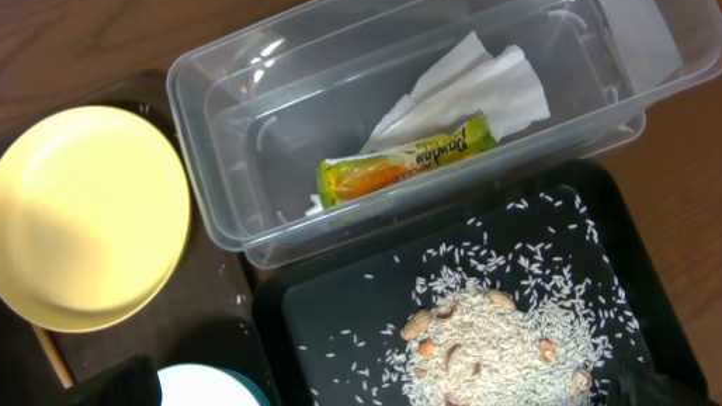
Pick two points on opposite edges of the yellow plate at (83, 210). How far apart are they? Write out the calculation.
True size ≈ 18.6 cm
Edge pixels: (84, 107), (84, 330)
Size in pixels = 330 - 107 = 223 px
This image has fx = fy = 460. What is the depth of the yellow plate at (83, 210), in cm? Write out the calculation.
Depth = focal length × true size / size in pixels = 460 × 18.6 / 223 = 38.4 cm
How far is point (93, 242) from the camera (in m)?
0.38
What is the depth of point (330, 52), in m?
0.34
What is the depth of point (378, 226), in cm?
35.6
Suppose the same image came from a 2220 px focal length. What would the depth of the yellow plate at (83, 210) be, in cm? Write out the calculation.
Depth = focal length × true size / size in pixels = 2220 × 18.6 / 223 = 185.2 cm
